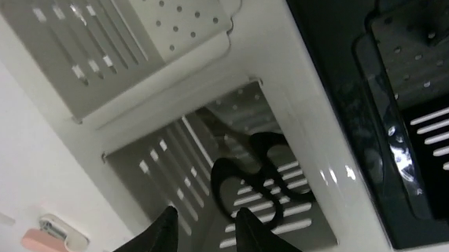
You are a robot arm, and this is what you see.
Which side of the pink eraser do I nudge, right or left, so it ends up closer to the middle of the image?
Left
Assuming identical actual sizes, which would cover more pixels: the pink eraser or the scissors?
The scissors
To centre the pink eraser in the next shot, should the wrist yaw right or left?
Left
